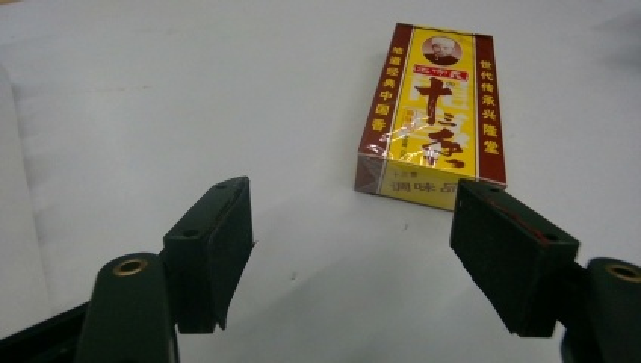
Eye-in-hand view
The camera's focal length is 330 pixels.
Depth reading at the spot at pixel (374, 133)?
About 14.1 cm.
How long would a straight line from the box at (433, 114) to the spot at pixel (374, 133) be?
About 3.1 cm.
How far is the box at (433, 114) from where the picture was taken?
About 14.9 cm.
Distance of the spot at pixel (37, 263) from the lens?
About 12.8 cm.
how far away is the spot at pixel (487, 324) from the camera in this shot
About 11.5 cm.
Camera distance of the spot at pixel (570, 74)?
About 21.2 cm.
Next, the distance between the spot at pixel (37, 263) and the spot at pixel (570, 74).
About 30.4 cm.
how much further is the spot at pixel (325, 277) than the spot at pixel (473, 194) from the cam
About 3.8 cm.
